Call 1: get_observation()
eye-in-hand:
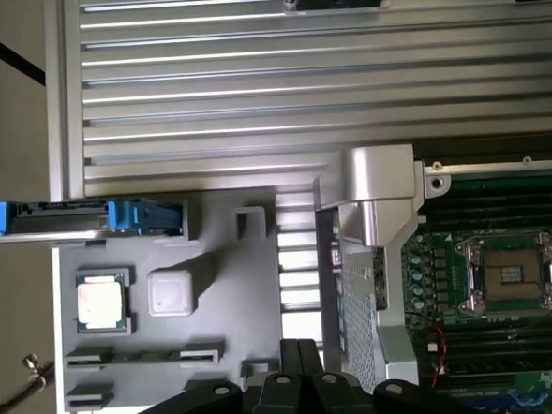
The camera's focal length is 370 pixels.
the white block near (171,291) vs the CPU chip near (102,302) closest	The white block.
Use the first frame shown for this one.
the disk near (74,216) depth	216 millimetres.
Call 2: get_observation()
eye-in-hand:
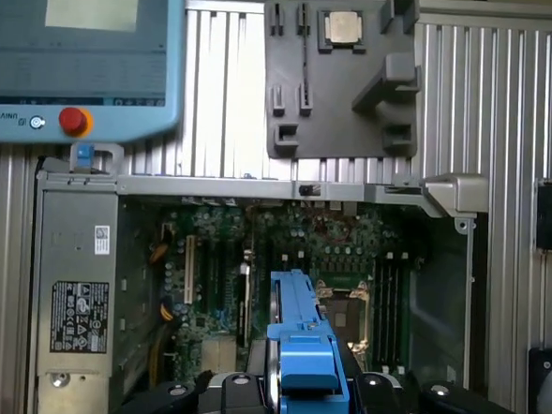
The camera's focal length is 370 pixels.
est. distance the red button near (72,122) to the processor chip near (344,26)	366 millimetres.
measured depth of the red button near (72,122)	429 millimetres.
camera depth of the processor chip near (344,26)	495 millimetres.
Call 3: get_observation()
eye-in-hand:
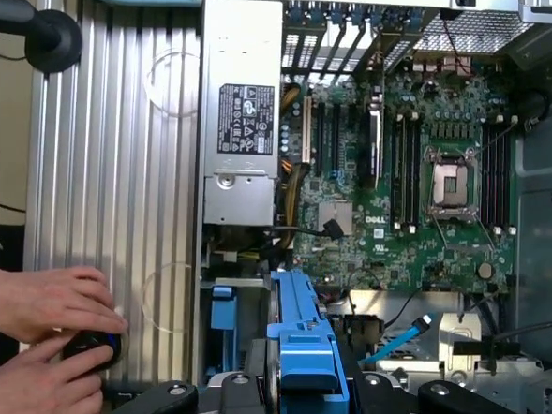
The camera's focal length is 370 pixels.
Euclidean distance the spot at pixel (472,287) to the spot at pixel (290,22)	408 millimetres.
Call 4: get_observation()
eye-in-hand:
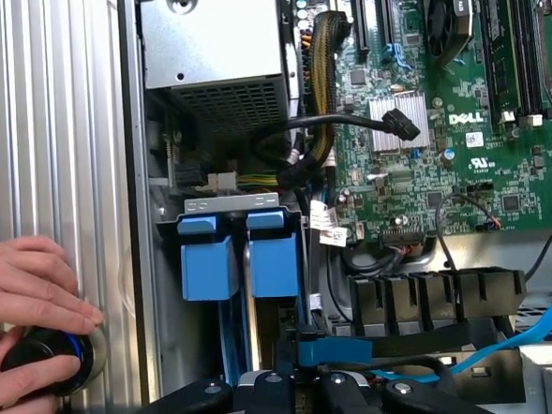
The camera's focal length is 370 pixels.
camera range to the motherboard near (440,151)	301 millimetres.
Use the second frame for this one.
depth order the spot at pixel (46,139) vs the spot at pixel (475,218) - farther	The spot at pixel (46,139).
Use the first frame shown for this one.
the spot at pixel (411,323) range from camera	346 millimetres.
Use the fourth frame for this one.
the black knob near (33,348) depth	283 millimetres.
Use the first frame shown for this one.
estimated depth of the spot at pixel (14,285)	1188 millimetres.
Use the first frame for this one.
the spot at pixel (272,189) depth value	370 millimetres.
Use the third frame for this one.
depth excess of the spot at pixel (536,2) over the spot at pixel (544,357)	93 millimetres.
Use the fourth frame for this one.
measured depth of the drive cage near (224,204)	172 millimetres.
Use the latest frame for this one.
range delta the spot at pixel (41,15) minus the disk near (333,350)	233 millimetres.
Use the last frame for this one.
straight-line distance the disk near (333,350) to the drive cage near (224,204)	81 millimetres.
